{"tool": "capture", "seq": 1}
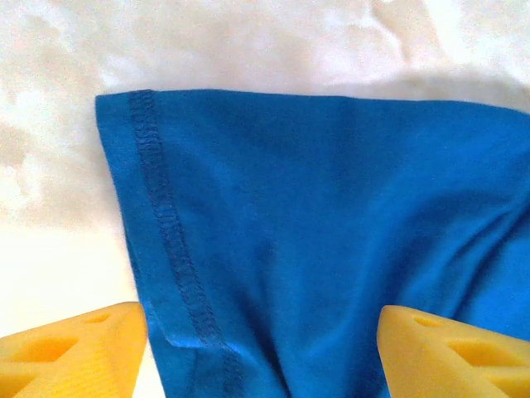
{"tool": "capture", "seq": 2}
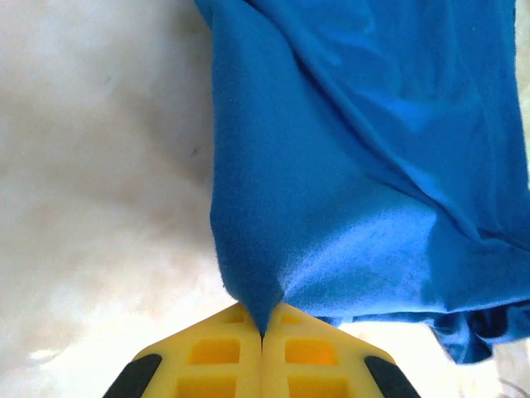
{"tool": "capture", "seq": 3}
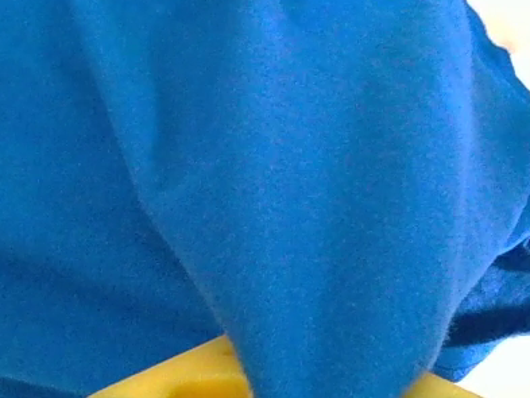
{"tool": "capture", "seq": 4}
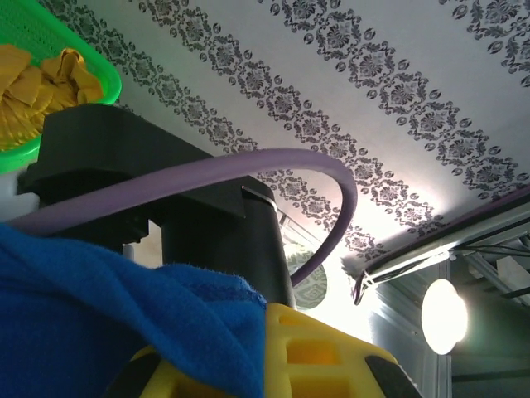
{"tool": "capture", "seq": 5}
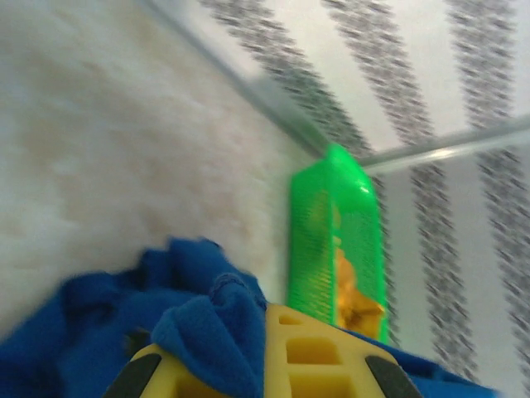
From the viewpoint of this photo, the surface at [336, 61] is 0.521m away.
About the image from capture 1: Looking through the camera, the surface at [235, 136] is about 0.126m away.
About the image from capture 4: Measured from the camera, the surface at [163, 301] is 0.068m away.
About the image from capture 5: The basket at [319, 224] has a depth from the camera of 0.527m.
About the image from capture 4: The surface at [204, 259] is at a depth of 0.140m.
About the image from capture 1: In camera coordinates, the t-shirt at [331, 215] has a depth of 0.138m.
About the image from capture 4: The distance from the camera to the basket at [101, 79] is 0.513m.
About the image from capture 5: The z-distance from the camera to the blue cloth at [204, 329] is 0.068m.
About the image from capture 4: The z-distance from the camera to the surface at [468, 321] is 0.533m.
